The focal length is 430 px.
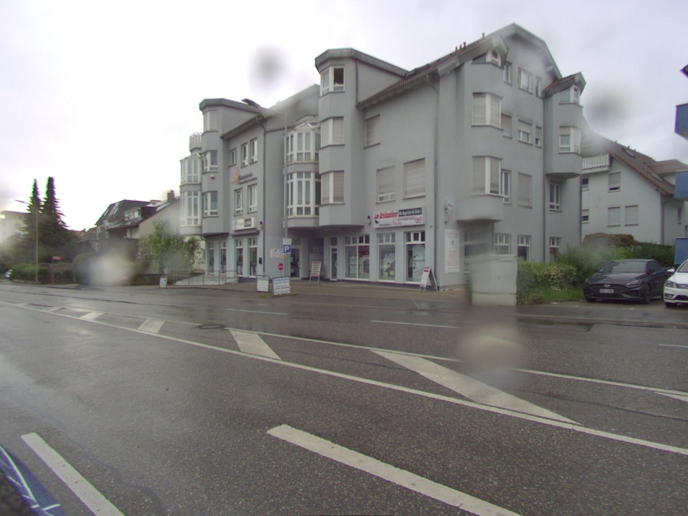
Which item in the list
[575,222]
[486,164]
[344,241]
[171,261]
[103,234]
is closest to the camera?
[486,164]

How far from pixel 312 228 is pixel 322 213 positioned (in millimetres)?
1281

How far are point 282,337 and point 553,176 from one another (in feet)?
59.6

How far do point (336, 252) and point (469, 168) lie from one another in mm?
9116

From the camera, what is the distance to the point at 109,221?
237ft

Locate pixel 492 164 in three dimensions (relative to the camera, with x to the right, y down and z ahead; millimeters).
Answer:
(6714, -4116, 19215)

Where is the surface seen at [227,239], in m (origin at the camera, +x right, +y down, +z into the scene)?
(-8.12, -1.23, 30.16)

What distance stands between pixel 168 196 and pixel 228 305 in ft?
153

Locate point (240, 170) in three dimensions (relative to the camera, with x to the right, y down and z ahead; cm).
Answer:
(-681, -559, 2844)

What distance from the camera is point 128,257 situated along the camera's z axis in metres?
43.9

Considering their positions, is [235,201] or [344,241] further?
[235,201]

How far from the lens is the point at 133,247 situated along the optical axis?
44.9 m

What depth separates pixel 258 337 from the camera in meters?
25.7

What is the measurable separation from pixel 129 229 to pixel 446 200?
155 ft

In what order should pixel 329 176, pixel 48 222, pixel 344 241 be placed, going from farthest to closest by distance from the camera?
pixel 48 222 > pixel 344 241 > pixel 329 176

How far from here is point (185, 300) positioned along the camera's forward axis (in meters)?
21.0

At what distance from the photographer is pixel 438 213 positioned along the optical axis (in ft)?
61.7

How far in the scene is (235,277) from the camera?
29.3m

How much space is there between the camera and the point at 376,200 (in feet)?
73.0

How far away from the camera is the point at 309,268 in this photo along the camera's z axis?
27113mm

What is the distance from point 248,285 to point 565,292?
729 inches

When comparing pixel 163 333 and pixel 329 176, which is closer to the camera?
pixel 163 333
